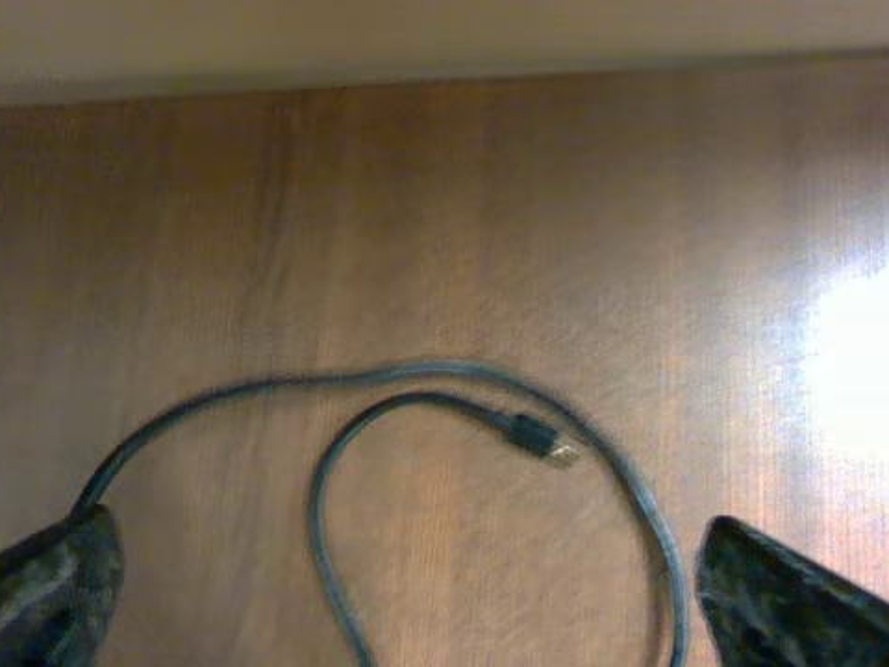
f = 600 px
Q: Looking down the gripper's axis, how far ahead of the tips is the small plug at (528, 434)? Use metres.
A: 0.158
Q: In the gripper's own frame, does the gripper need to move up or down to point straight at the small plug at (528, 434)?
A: down
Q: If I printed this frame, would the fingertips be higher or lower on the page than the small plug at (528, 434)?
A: lower
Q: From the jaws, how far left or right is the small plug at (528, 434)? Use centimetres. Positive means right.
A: 5.0
